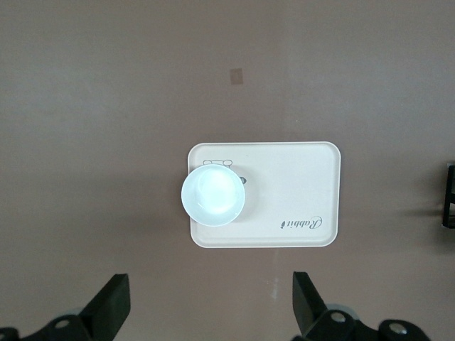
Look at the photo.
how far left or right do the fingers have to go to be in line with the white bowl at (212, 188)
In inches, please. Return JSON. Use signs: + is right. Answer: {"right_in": -1.0}
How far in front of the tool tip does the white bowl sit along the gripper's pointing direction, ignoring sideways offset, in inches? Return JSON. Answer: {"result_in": 15.5}
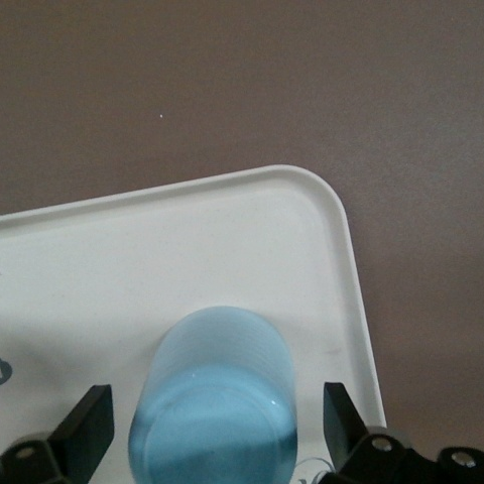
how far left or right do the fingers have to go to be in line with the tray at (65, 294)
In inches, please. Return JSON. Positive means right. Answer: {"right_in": -3.3}
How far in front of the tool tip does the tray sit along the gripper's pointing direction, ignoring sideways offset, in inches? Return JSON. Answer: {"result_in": 1.8}
